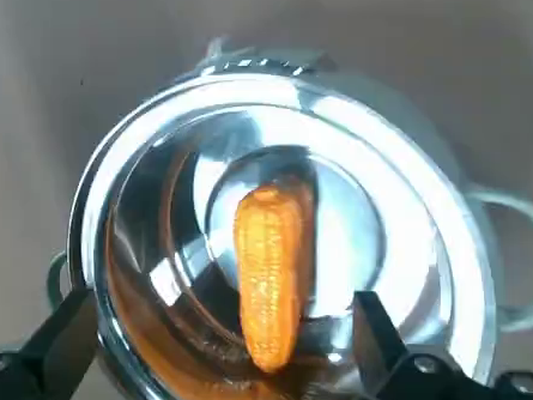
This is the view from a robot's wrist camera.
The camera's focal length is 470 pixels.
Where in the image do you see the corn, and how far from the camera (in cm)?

x=268, y=272, 29.4 cm

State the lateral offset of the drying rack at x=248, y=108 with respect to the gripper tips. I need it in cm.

I can't find the drying rack in this picture.

